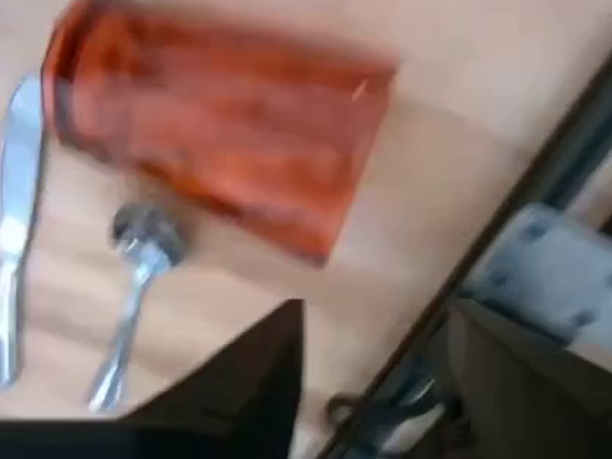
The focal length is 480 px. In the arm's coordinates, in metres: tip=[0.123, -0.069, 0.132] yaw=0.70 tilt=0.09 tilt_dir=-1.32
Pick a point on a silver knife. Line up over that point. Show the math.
Silver knife: at (25, 108)
Where the gripper would land: (364, 149)
Gap right in the picture ≈ -0.166 m
Gap up in the picture ≈ 0.021 m
Picture right, in the arm's axes = (cos(yaw), sin(yaw)) = (cos(0.70), sin(0.70)) = (0.765, 0.644)
Picture up, in the arm's axes = (-sin(yaw), cos(yaw)) = (-0.644, 0.765)
Move = gap right · picture right + gap up · picture up = -0.166 · (0.765, 0.644) + 0.021 · (-0.644, 0.765) = (-0.141, -0.091) m
Goal = tip + move = (0.123, -0.069) + (-0.141, -0.091) = (-0.018, -0.160) m
Distance to move = √((-0.141)² + (-0.091)²) = 0.168 m
Already lined up (within 0.02 m)? 0.168 ≥ 0.02, so no
